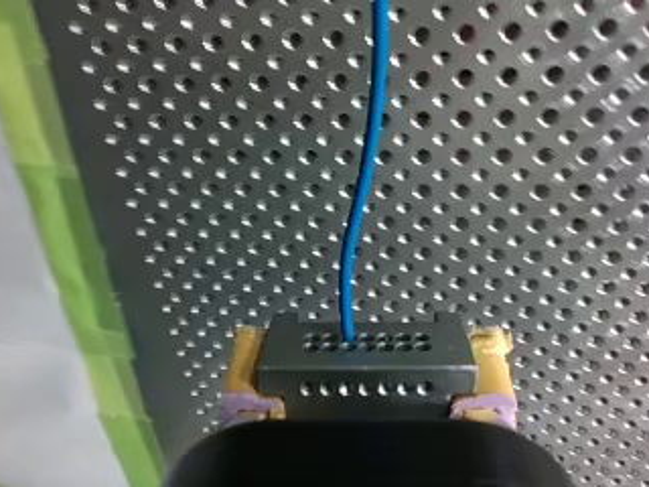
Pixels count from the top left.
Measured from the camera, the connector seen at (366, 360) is 112 mm away.
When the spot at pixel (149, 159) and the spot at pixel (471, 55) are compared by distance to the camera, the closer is the spot at pixel (471, 55).
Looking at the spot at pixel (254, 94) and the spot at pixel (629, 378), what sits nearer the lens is the spot at pixel (254, 94).
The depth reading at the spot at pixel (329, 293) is 374 mm.
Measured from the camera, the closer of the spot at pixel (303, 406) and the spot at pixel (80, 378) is the spot at pixel (303, 406).
